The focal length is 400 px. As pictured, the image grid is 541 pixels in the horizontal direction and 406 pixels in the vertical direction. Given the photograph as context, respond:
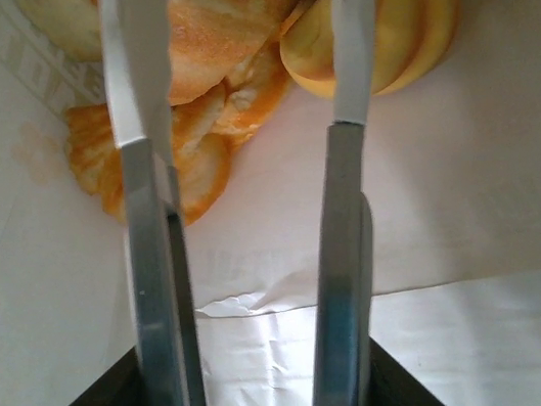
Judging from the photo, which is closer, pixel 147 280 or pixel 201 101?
pixel 147 280

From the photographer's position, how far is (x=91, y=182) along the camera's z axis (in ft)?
0.536

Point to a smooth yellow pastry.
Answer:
(412,29)

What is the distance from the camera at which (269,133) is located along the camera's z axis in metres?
0.200

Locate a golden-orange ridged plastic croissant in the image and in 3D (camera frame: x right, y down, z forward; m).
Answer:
(195, 141), at (-0.033, -0.027, 0.178)

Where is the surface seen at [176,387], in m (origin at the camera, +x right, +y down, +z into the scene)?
(-0.017, 0.034, 0.071)

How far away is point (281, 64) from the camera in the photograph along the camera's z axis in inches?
7.50

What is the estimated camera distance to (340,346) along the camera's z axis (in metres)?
0.071

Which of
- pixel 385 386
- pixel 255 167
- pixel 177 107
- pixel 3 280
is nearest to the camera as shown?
pixel 385 386

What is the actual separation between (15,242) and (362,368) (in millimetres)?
124

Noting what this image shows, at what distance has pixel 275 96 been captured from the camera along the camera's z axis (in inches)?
7.52

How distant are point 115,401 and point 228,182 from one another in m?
0.144

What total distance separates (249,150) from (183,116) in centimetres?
4.1

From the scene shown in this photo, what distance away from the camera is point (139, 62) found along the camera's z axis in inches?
3.29

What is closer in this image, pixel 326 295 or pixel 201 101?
pixel 326 295

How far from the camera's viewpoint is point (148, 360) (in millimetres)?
71

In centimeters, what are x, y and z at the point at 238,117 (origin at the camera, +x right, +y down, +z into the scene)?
(-1.5, -3.9, 18.5)

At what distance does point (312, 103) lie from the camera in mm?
196

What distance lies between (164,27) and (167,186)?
38 millimetres
